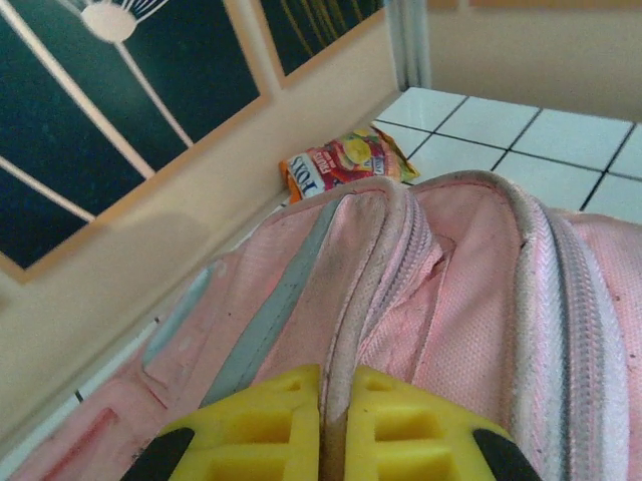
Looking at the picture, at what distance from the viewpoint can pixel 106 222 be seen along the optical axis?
0.396 meters

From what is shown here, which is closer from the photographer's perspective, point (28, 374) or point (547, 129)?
point (28, 374)

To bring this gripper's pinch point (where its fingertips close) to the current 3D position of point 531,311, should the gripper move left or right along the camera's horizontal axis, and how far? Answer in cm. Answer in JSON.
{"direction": "right", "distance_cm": 4.5}

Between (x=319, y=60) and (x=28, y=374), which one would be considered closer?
(x=28, y=374)

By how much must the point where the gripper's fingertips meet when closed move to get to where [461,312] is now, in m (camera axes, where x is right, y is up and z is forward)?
(0.033, 0.017, 0.002)

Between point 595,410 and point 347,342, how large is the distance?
0.051 m

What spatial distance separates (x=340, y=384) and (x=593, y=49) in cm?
56.7

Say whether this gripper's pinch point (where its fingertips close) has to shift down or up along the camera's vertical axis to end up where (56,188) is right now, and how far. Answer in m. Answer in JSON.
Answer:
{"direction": "up", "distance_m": 0.083}

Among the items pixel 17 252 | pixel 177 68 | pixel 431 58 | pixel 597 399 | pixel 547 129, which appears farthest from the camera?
pixel 431 58

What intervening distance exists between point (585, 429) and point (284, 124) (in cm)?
48.8

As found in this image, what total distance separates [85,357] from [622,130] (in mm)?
637

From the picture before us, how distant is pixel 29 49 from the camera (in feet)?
1.007

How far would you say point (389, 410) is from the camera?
71 millimetres

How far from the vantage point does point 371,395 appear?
0.247 feet

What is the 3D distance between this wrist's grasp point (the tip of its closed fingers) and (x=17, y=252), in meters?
0.373

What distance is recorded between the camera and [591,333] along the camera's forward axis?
3.33 inches

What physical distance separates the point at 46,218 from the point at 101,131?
94 mm

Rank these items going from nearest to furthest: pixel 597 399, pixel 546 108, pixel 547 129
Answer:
pixel 597 399
pixel 547 129
pixel 546 108

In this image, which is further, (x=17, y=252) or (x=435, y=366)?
(x=17, y=252)

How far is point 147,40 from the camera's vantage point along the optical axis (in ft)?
1.196

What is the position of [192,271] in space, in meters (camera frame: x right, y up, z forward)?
(-0.154, -0.034, 0.482)

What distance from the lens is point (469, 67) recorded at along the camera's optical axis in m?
0.585

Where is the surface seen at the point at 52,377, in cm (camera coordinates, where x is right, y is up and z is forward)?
(-27.4, -13.8, 40.3)

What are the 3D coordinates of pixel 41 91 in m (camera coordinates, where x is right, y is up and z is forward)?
(-0.227, 0.124, 0.321)

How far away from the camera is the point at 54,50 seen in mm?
318

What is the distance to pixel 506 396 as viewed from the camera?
79 mm

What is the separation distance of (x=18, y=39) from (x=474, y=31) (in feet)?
1.732
